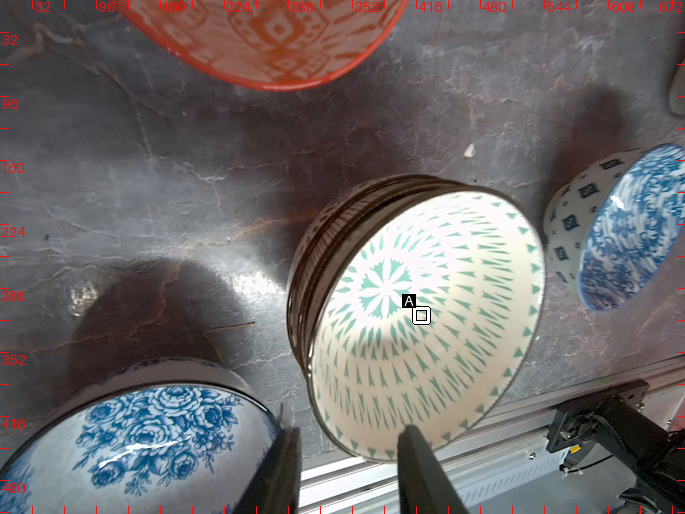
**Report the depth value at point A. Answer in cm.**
About 19.1 centimetres.

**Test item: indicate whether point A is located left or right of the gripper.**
Right.

